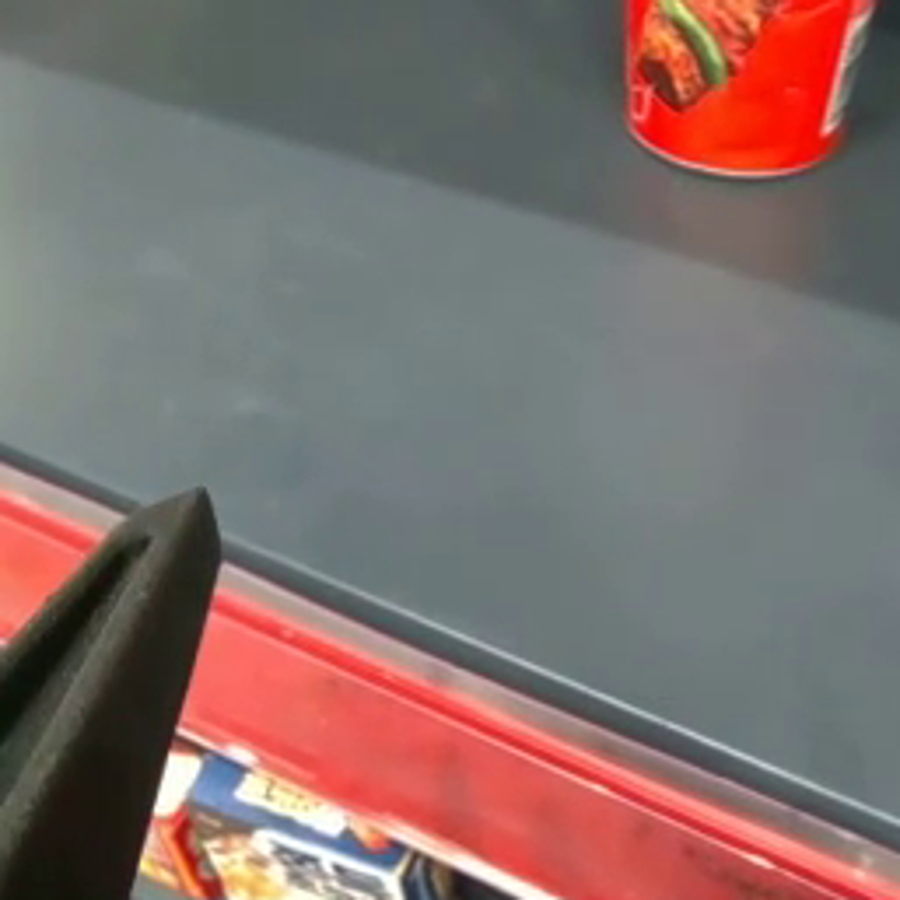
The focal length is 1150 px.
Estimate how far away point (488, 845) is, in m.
0.24
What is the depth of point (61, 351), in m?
0.27
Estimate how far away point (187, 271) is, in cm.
29.0
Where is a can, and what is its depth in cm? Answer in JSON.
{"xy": [747, 43], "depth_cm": 30.0}
